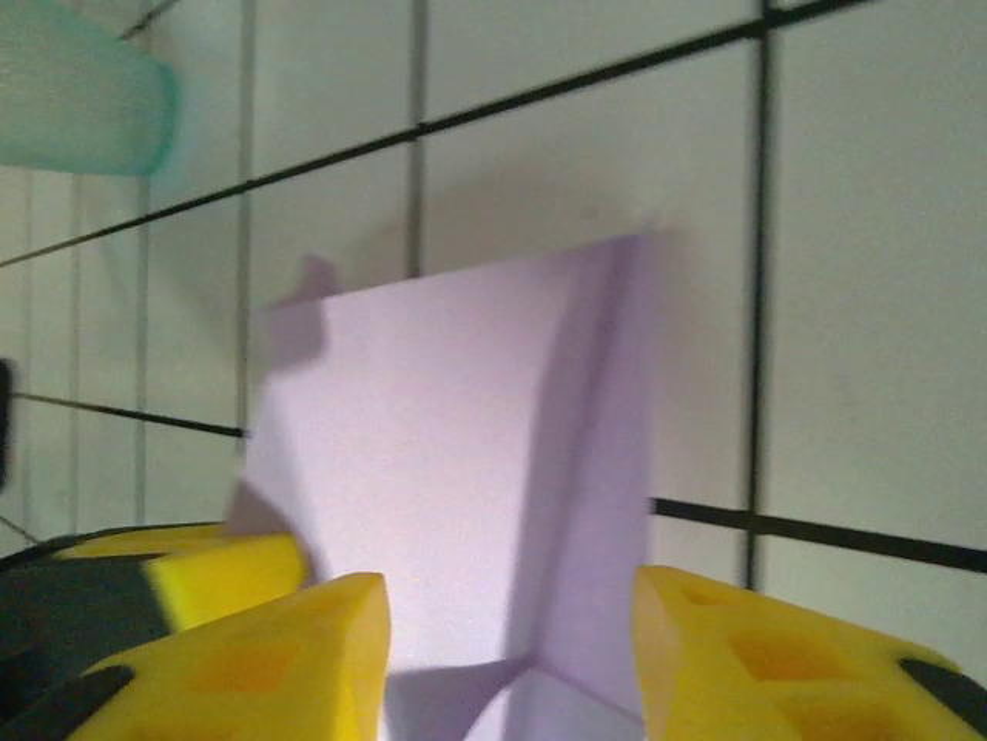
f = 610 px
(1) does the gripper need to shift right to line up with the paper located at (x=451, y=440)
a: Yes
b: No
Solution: b
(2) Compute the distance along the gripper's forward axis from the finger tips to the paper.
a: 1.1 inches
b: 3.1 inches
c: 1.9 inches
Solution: b
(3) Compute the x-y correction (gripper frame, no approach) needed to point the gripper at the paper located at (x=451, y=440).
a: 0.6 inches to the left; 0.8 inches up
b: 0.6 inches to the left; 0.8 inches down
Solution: b
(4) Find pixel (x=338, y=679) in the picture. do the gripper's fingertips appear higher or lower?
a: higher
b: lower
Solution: a
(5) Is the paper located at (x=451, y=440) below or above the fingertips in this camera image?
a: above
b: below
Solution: a
